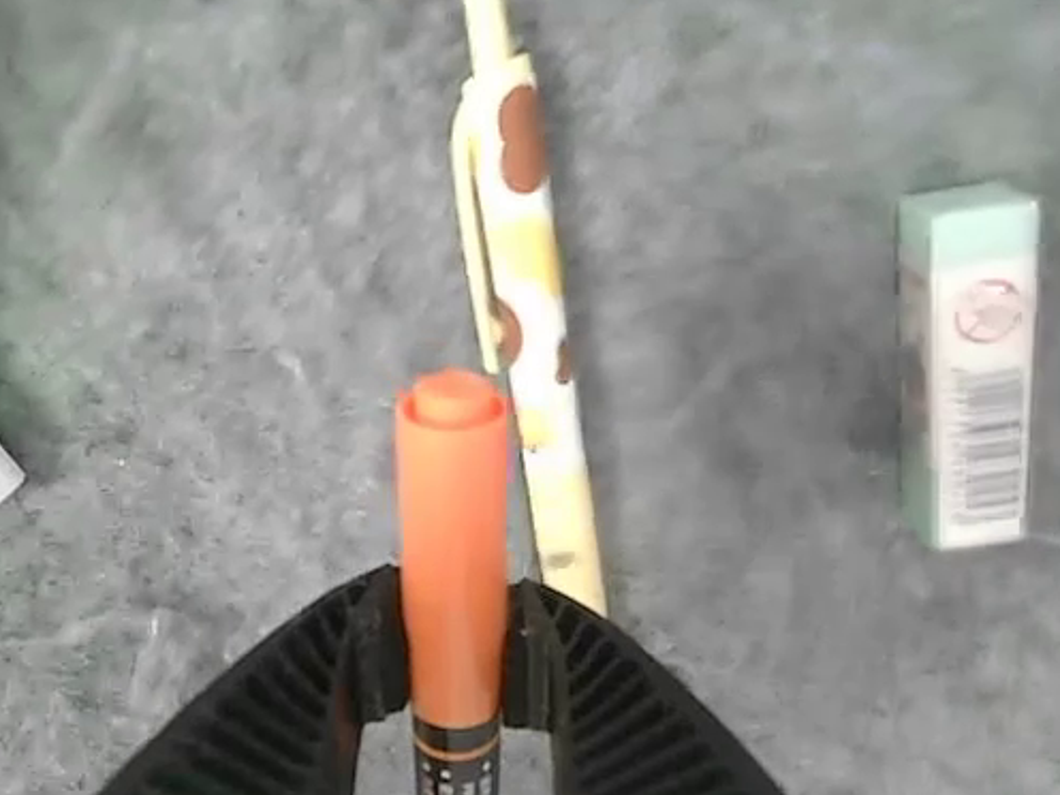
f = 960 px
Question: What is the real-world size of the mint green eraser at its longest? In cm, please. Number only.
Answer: 6.2

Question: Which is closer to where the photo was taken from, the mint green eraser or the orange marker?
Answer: orange marker

